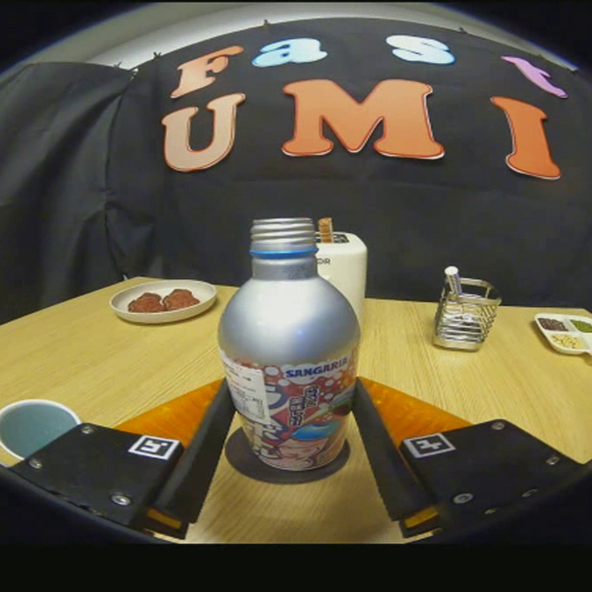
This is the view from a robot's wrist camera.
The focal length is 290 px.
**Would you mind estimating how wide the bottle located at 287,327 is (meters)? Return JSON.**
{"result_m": 0.057}

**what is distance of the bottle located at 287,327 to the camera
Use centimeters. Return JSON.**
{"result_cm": 10.5}

